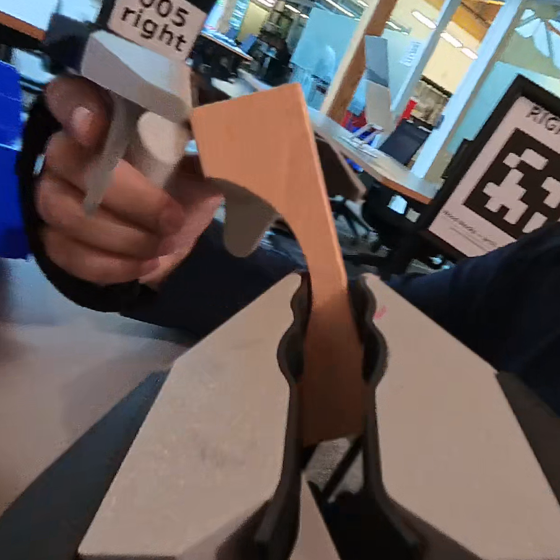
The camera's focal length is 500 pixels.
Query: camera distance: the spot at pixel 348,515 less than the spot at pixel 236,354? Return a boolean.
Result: false
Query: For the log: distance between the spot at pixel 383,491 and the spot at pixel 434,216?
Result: 87.0 centimeters
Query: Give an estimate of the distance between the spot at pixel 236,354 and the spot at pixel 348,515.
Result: 37.7 centimeters
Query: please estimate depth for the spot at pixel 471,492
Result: 6.7 centimeters
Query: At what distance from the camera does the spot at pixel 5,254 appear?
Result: 35.3 centimeters
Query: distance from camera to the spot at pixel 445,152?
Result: 488.6 centimeters
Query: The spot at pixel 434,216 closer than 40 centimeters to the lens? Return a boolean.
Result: false
